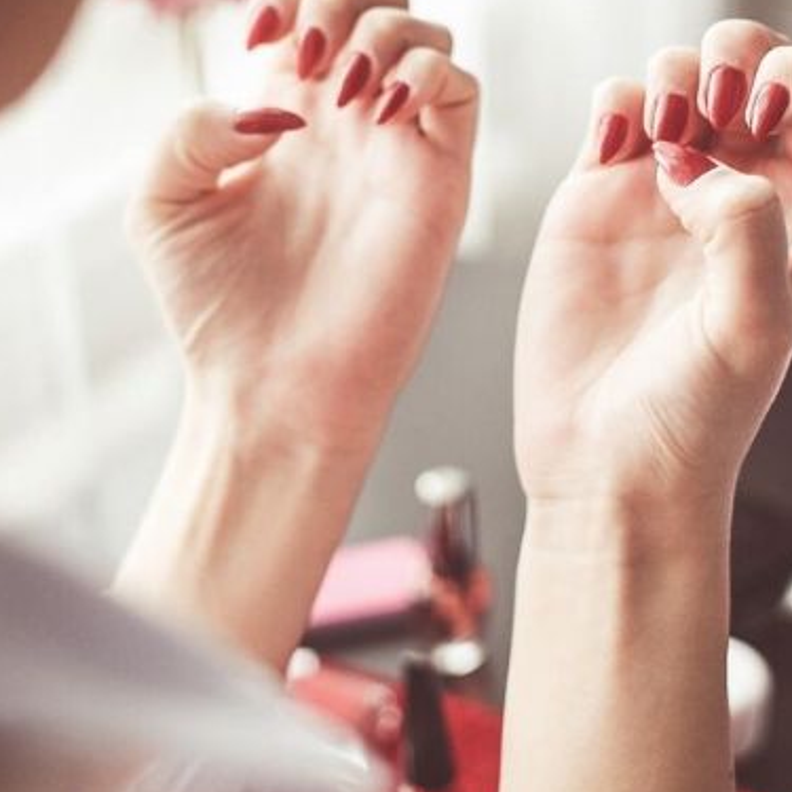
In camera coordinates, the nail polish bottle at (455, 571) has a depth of 76.2 centimetres.
